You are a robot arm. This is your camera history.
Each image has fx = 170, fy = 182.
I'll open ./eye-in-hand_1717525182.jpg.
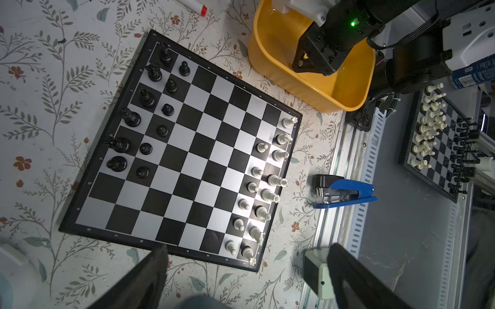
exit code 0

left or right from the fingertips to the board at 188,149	left
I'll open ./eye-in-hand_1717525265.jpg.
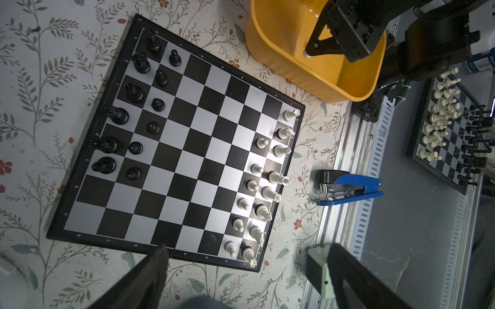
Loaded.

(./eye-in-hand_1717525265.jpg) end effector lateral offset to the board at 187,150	left 8.3 cm
